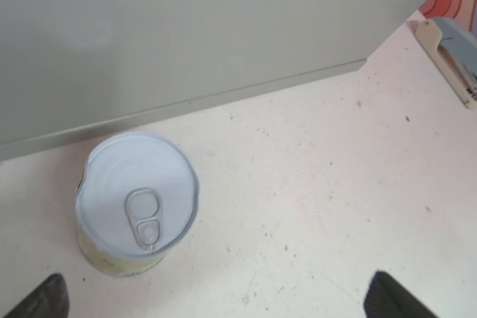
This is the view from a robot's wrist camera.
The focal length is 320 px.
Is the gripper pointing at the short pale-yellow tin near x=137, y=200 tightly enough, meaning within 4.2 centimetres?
no
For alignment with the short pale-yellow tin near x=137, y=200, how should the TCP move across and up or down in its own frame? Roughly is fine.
left by 0.05 metres, down by 0.04 metres
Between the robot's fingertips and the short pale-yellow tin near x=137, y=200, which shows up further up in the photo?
the short pale-yellow tin near x=137, y=200
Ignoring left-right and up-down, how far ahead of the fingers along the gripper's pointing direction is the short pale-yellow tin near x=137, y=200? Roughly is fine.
roughly 0.09 metres
